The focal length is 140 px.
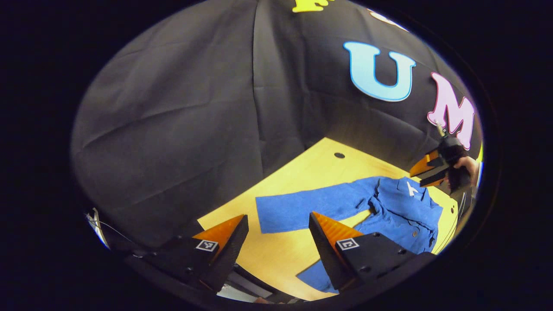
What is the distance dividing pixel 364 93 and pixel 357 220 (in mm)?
590

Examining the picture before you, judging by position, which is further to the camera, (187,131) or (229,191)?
(229,191)

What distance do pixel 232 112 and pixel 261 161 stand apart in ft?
1.354

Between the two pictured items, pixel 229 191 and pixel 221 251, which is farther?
pixel 229 191

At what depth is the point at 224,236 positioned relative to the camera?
8.9 centimetres

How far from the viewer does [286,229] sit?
0.293m

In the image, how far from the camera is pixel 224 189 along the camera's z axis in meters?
0.741

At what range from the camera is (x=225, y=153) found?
67.8 cm

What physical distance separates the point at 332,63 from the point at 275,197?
71.0cm

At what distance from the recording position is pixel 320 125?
0.760m

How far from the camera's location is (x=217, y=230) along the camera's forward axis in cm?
9.9

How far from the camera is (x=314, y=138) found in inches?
33.30

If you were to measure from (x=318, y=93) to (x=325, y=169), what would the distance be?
1.523 ft

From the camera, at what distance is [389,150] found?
20.59 inches

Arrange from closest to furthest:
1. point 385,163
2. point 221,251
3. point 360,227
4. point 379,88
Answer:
point 221,251 → point 360,227 → point 379,88 → point 385,163

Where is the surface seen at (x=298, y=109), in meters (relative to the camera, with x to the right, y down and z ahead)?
(0.132, -0.335, 0.793)

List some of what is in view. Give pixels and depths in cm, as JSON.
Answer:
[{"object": "light yellow wooden table", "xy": [311, 172], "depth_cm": 49.4}]

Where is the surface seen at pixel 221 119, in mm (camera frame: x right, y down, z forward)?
(-261, -211, 595)
